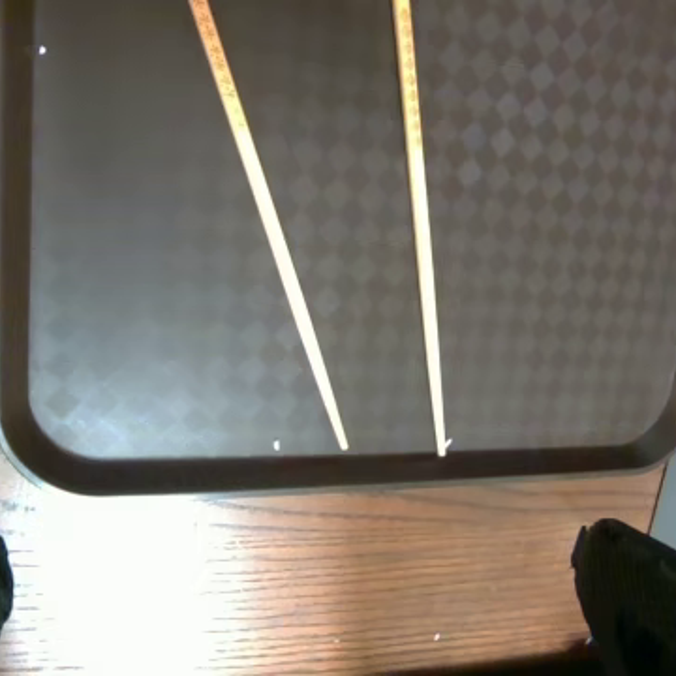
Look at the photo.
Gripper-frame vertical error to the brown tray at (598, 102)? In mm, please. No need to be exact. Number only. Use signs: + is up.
+43
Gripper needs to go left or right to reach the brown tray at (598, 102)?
right
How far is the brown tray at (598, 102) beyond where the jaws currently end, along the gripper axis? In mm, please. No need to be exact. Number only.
278
